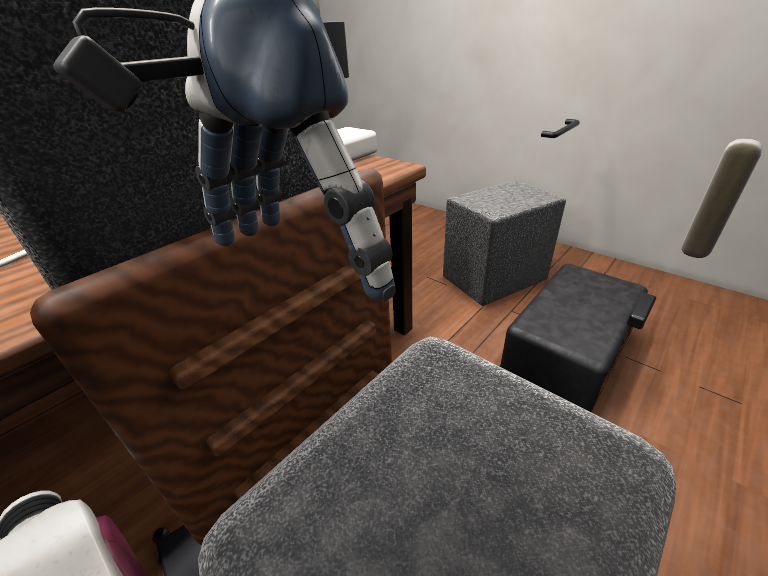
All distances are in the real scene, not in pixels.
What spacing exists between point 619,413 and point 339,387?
1.166m

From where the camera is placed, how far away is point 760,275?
6.114 ft

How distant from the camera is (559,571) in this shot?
426mm

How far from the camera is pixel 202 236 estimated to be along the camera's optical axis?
0.472 meters

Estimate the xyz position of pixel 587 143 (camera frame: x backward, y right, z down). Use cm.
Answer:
(-209.7, 113.1, -80.3)

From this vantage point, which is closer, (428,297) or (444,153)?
(428,297)

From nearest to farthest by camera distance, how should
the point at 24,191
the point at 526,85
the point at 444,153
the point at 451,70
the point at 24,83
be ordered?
the point at 24,83, the point at 24,191, the point at 526,85, the point at 451,70, the point at 444,153

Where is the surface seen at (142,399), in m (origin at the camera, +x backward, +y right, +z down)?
(-0.466, -0.298, 0.138)

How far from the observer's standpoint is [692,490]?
1.158 m

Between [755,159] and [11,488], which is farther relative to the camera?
[11,488]

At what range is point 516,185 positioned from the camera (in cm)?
202.4

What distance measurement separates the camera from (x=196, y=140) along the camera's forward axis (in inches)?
19.25

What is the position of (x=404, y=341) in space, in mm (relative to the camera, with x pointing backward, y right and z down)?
(-1764, 96, 250)

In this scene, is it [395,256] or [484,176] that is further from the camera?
[484,176]

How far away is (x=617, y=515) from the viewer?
0.470 m

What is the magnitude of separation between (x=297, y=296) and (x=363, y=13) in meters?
2.814

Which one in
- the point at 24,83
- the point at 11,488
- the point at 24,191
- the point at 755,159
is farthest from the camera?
the point at 11,488

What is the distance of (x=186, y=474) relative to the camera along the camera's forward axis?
1.834 ft

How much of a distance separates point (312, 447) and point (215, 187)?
17.18 inches

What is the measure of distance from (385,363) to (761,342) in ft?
5.955

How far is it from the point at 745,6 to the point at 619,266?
1.218 metres

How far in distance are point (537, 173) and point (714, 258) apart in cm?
102.2

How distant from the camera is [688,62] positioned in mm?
1689
